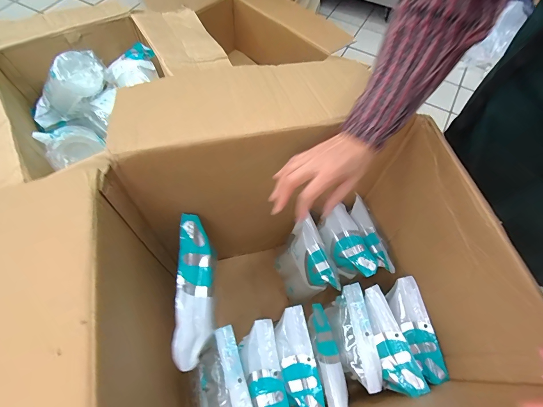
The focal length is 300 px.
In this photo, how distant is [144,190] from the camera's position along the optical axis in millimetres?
518

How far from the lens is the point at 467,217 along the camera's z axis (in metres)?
0.467

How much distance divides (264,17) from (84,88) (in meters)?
1.109

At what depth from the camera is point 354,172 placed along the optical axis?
42.5 centimetres

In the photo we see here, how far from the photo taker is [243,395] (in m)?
0.549

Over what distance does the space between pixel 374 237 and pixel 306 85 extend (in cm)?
36.8

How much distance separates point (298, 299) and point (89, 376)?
0.569 m

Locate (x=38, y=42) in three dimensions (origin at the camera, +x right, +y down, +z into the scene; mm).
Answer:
(-692, -479, 907)

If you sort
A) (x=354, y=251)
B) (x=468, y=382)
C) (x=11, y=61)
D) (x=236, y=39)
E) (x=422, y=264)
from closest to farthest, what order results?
(x=468, y=382), (x=422, y=264), (x=354, y=251), (x=11, y=61), (x=236, y=39)

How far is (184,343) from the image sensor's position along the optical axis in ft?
1.731

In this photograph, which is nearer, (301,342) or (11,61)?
(301,342)

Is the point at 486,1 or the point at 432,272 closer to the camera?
the point at 486,1

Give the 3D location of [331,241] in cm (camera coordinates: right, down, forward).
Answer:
(14.0, 8.9, 70.7)

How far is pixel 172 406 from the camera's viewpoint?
58.1cm

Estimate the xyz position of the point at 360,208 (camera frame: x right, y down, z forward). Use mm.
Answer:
(209, 11, 719)

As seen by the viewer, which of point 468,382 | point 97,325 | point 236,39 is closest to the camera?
point 97,325

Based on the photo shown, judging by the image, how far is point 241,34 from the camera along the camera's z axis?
5.287 feet

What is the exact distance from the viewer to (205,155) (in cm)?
48.4

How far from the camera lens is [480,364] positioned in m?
0.478

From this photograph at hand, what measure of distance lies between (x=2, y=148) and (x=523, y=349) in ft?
3.498

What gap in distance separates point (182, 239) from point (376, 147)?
0.390 metres

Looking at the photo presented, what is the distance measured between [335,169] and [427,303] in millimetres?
380

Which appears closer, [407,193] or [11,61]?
[407,193]
